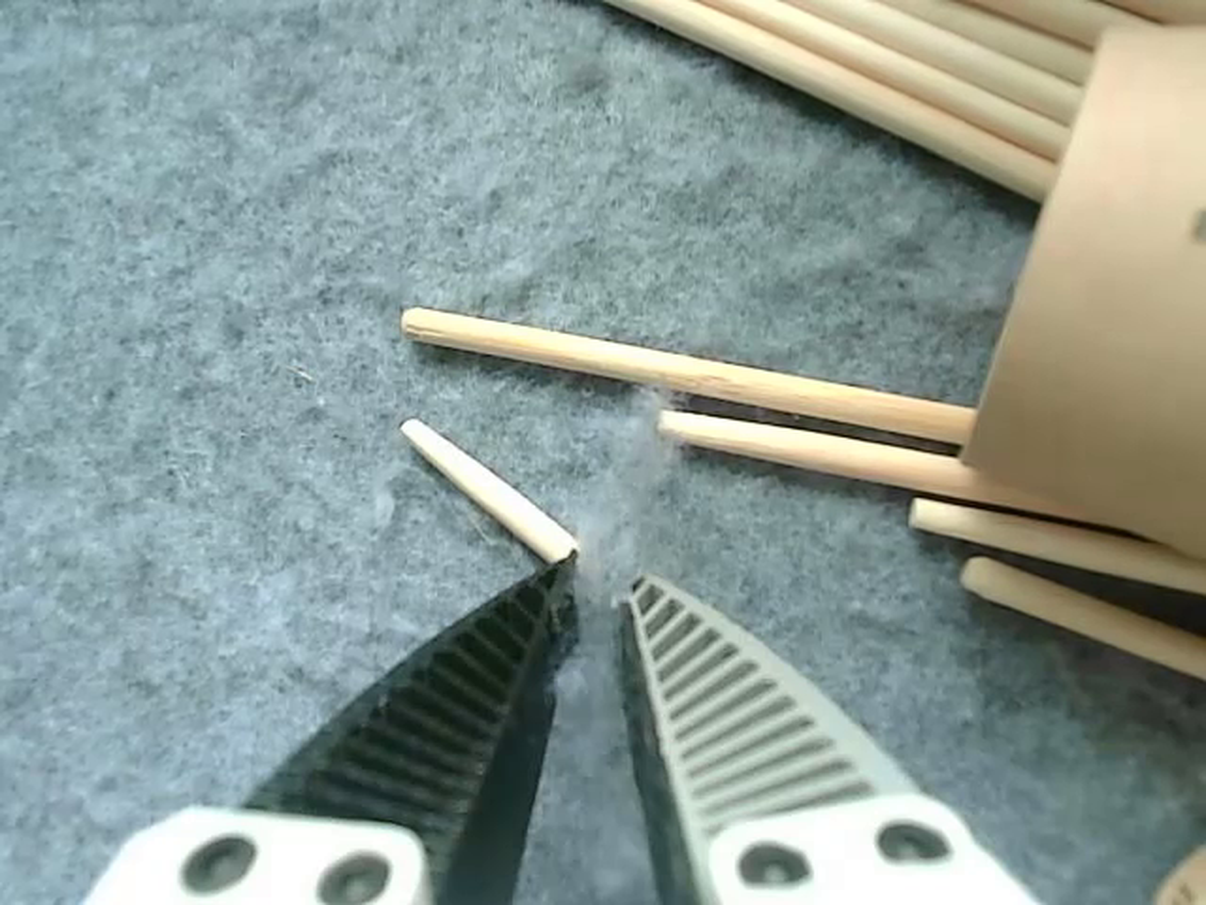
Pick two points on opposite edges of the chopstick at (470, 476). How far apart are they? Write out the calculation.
Physical size ≈ 3.8 cm
Edge pixels: (404, 422), (569, 557)
Size in the image = √((569 - 404)² + (557 - 422)²) = 213 px
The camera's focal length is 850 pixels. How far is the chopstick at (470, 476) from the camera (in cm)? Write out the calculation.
Depth = focal length · physical size / size in the image = 850 · 3.8 / 213 = 15.2 cm
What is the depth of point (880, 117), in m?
0.137
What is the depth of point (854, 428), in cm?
13.6
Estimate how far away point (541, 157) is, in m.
0.151
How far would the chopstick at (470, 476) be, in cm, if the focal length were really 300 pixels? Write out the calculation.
Depth = focal length · physical size / size in the image = 300 · 3.8 / 213 = 5.4 cm
